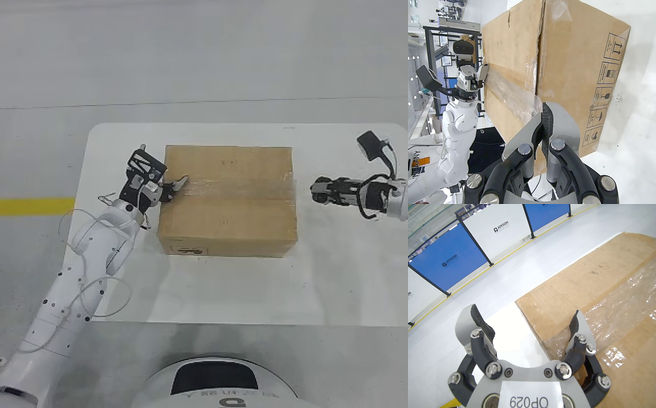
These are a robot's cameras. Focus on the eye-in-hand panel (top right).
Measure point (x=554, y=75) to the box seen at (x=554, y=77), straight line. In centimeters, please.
The distance separating point (x=554, y=75) and the box seen at (x=554, y=77) is roughly 0.2 cm.

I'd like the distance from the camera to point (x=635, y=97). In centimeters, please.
Measured from the camera, point (x=635, y=97) is 20.1 cm away.

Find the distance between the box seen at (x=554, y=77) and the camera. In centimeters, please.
The box seen at (x=554, y=77) appears at a camera distance of 16.3 cm.

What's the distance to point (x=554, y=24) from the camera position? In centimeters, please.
The z-distance from the camera to point (x=554, y=24) is 14.1 cm.

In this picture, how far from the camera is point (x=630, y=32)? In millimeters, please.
Along the camera's viewing axis, point (x=630, y=32) is 199 mm out.

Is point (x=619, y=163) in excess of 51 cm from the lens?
No.

